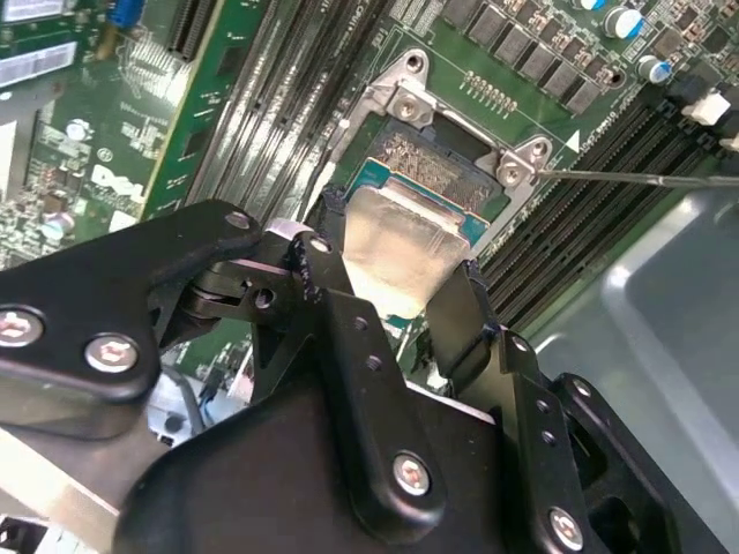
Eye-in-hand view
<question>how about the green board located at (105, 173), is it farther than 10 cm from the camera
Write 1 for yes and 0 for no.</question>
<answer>1</answer>
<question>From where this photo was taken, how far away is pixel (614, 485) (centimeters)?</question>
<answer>About 9.3 cm</answer>
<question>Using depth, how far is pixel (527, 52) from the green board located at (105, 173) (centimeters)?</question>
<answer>About 16.0 cm</answer>
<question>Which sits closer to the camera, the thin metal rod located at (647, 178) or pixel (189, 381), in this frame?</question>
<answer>The thin metal rod located at (647, 178)</answer>
